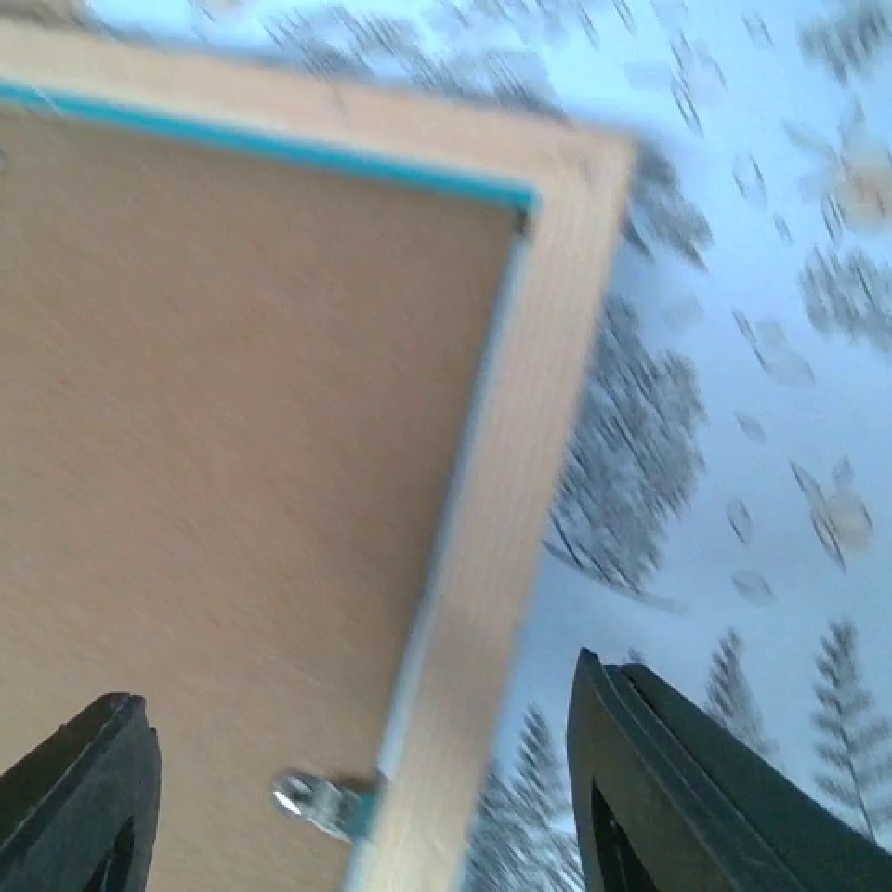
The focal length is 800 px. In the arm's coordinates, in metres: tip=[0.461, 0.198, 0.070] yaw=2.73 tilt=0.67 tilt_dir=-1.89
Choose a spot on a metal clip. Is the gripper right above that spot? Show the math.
Metal clip: pixel (327, 803)
Spot straight below the gripper: (383, 698)
Error right in the picture ≈ -0.011 m
Error up in the picture ≈ -0.019 m
Picture right, in the arm's axes = (cos(yaw), sin(yaw)) = (cos(2.73), sin(2.73)) = (-0.916, 0.400)
Picture up, in the arm's axes = (-sin(yaw), cos(yaw)) = (-0.400, -0.916)
Move = error right × picture right + error up × picture up = -0.011 × (-0.916, 0.400) + (-0.019) × (-0.400, -0.916) = (0.018, 0.013) m
New position = tip + move = (0.461, 0.198) + (0.018, 0.013) = (0.479, 0.211) m
Distance to move = √(0.018² + 0.013²) = 0.022 m
Lined up (within 0.02 m)? 0.022 ≥ 0.02, so no
